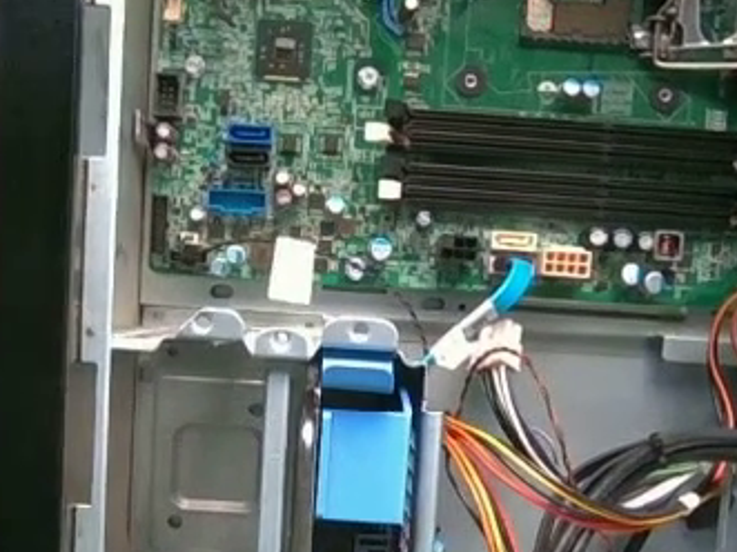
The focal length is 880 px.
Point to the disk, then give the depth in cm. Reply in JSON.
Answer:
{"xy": [357, 490], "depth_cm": 20.2}

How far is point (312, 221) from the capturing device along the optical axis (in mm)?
344

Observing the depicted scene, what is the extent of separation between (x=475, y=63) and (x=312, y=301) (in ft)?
0.36

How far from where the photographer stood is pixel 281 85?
1.134ft

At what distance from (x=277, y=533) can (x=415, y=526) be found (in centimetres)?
3.4

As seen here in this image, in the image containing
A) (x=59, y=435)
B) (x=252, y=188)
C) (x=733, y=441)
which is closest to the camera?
(x=59, y=435)

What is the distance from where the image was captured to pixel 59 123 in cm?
18.4

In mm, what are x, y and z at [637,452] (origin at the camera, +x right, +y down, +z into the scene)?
(94, 62, 309)

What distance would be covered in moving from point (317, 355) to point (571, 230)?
0.17 m

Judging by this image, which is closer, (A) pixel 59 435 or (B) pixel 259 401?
(A) pixel 59 435

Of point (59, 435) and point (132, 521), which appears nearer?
point (59, 435)

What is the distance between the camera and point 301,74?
34.5cm

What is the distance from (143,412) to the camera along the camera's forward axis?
352 mm

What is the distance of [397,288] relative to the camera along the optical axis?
0.35m

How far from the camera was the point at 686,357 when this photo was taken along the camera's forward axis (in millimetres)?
356

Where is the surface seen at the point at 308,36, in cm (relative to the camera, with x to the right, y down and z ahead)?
(-2.3, -9.0, 34.6)

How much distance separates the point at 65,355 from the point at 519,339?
0.22m

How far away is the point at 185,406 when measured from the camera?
13.94 inches
